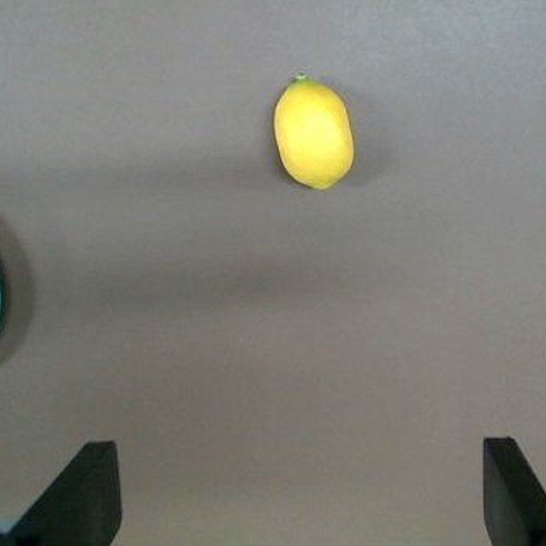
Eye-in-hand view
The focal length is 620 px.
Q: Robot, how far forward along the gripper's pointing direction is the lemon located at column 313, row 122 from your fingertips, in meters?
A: 0.319 meters
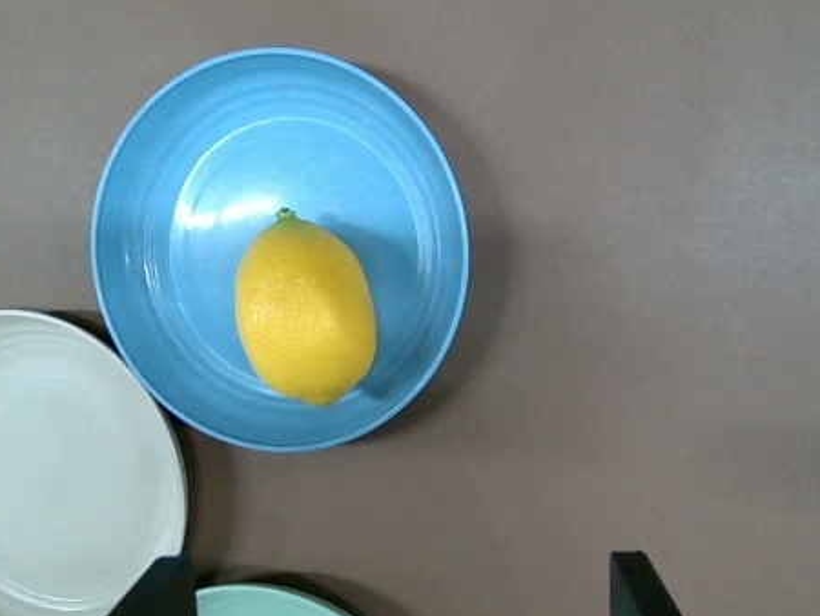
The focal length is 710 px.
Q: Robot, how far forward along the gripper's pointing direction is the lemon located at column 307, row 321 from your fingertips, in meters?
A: 0.148 meters
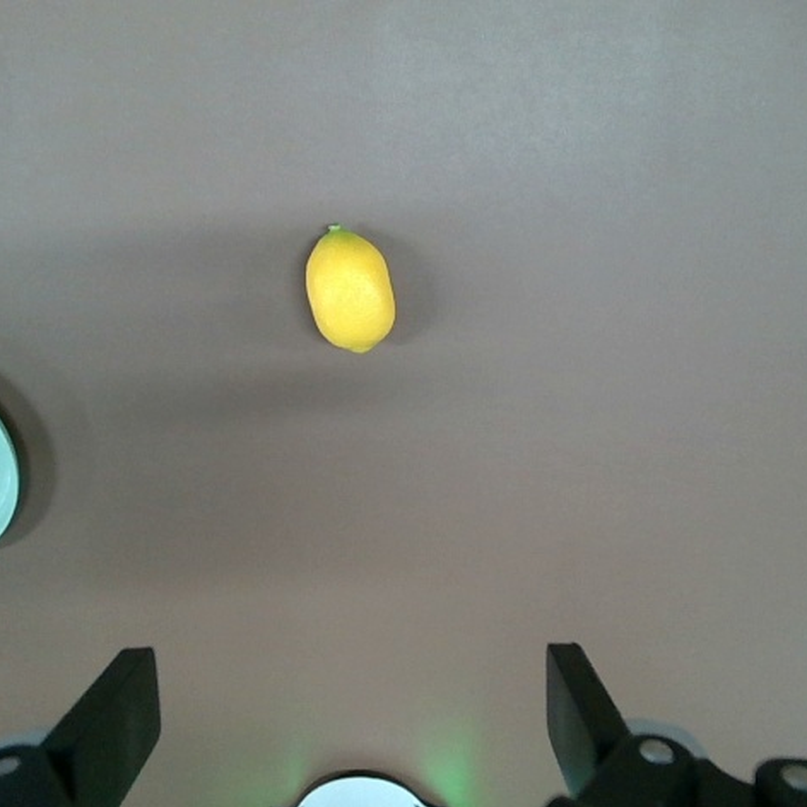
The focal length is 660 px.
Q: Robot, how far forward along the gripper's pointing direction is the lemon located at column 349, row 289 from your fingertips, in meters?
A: 0.301 meters
